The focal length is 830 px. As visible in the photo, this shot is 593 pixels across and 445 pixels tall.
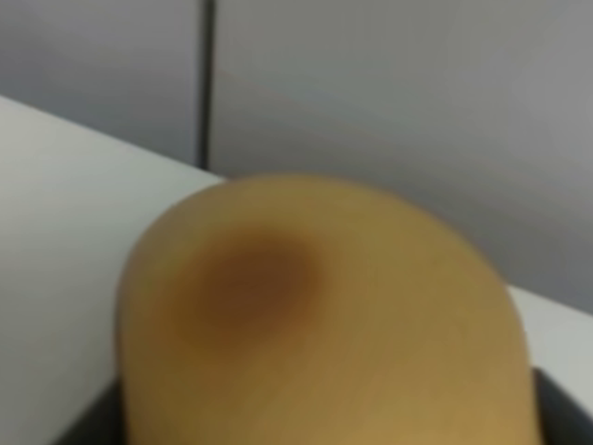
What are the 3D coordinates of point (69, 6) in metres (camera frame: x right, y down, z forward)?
(-0.053, -0.050, 0.196)

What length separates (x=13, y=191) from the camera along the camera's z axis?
0.161 meters

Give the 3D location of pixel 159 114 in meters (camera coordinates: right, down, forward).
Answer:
(-0.035, -0.028, 0.213)

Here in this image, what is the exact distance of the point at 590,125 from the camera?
17.4 cm

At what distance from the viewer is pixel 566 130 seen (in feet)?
0.581

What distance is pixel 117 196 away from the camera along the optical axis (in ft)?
0.539

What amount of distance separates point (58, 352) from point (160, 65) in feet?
0.271

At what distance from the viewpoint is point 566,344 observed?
0.163 m

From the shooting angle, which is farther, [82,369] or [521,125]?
[521,125]

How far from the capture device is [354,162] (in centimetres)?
20.3

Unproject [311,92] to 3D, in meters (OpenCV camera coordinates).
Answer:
(0.003, -0.030, 0.193)

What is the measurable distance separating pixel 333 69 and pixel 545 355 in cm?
7.6

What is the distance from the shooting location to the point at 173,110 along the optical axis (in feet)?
0.691

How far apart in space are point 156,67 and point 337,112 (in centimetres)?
4.5

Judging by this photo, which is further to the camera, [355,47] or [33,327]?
[355,47]

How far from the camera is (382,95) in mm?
186

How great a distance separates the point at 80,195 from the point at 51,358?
0.034 meters

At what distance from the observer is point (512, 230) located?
0.202m

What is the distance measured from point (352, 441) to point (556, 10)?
0.098 m
